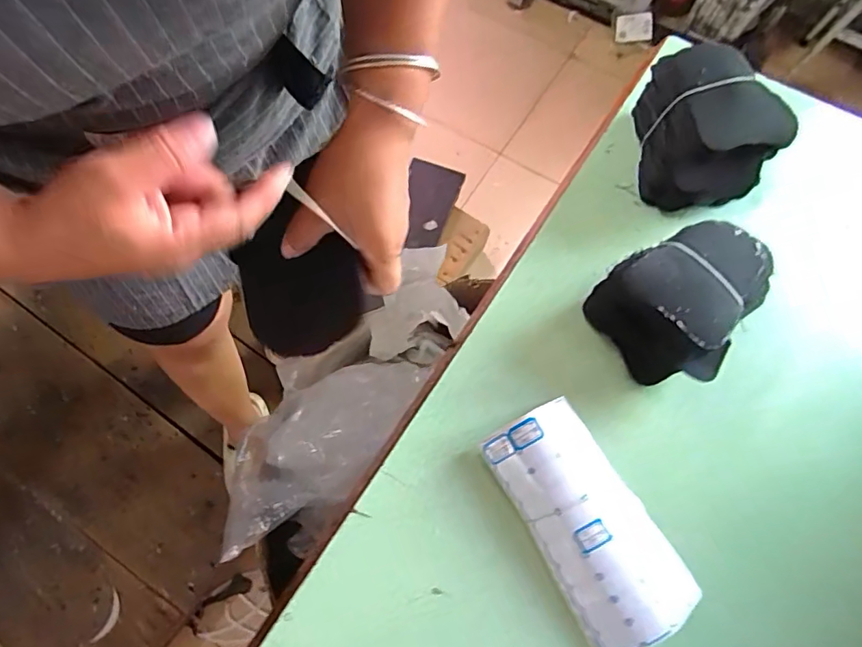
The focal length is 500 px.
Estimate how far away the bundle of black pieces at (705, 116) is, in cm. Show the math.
Edge pixels: (712, 41), (712, 207)
Real size ~ 17.7 cm
Size in pixels = 207 - 41 = 166 px
Distance = focal length * real size / size in pixels = 500 * 17.7 / 166 = 53.3 cm
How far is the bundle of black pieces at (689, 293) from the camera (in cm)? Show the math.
Edge pixels: (621, 358), (765, 244)
Real size ~ 17.7 cm
Size in pixels = sqrt((765 - 621)**2 + (358 - 244)**2) = 184 px
Distance = focal length * real size / size in pixels = 500 * 17.7 / 184 = 48.1 cm
